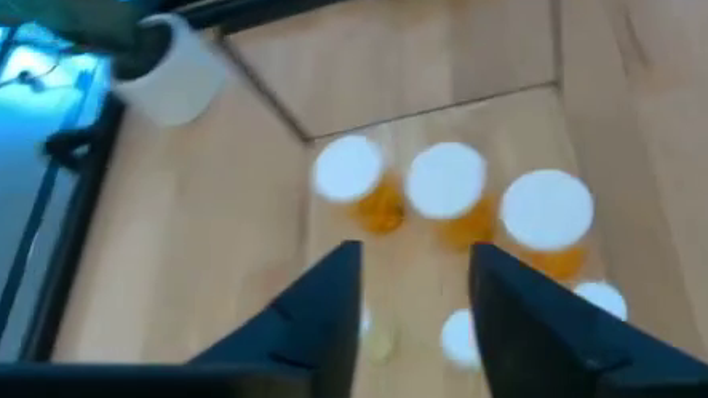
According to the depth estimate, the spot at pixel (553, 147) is 34.2 centimetres from the camera.
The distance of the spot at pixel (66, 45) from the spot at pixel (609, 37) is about 48.1 centimetres.
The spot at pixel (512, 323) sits 8.3 centimetres from the camera.
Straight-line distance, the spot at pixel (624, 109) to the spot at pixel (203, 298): 37.7 centimetres.
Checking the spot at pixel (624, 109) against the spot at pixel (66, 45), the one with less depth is the spot at pixel (624, 109).
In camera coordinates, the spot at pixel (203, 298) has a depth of 45.5 centimetres.
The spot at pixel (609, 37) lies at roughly 41.8 centimetres from the camera.
